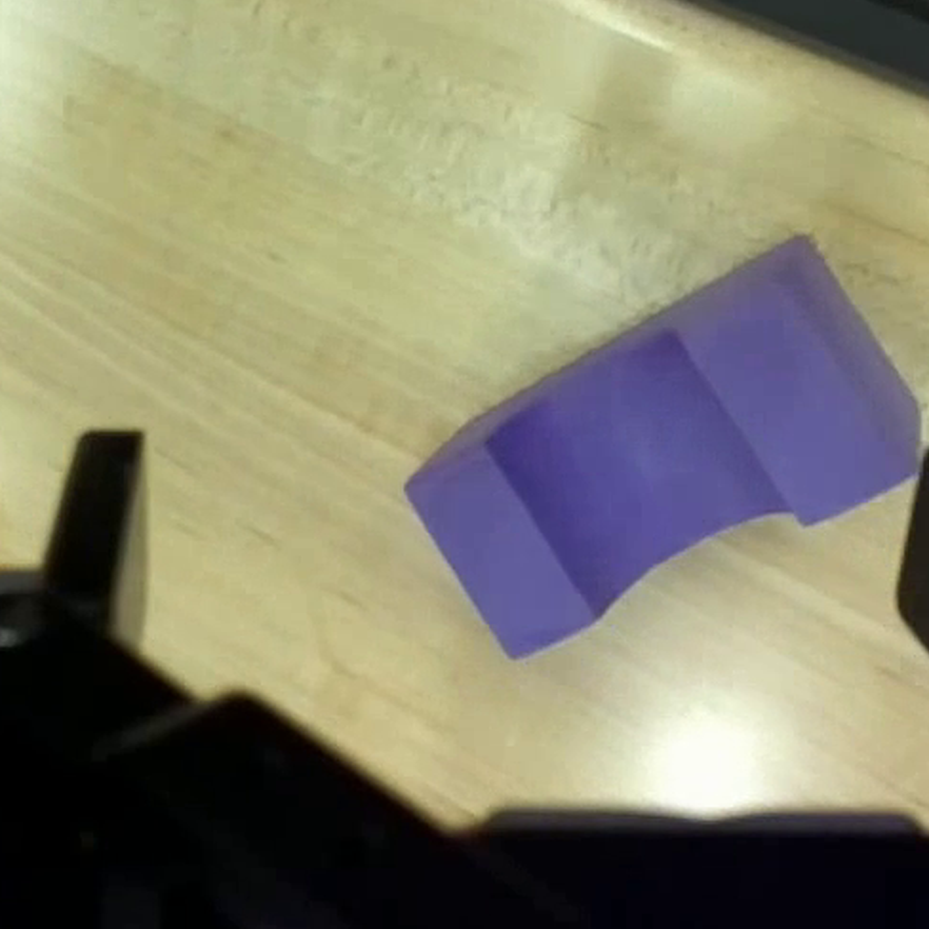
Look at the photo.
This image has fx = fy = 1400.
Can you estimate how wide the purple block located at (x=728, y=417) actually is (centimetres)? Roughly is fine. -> 4 cm
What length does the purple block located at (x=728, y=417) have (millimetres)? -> 81 mm
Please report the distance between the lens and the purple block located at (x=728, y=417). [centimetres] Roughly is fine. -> 24 cm
